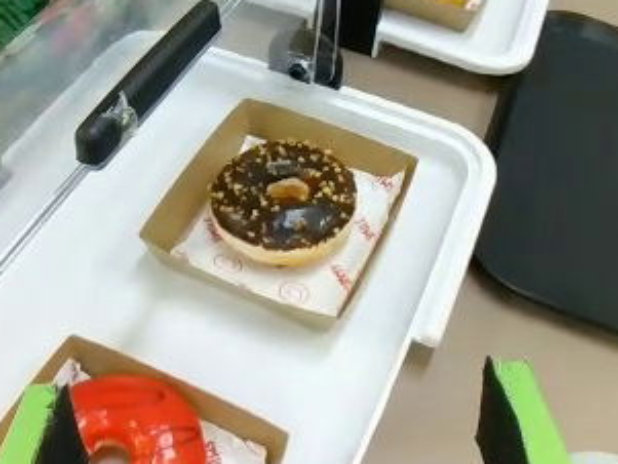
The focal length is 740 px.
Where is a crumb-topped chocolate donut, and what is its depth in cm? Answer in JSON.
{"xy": [286, 196], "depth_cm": 46.4}
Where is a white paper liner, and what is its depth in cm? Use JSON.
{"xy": [317, 288], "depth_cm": 44.4}
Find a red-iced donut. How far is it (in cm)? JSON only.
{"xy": [130, 413], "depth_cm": 34.9}
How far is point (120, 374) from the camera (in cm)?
38.2
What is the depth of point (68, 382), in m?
0.378
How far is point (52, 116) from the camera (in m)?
0.282
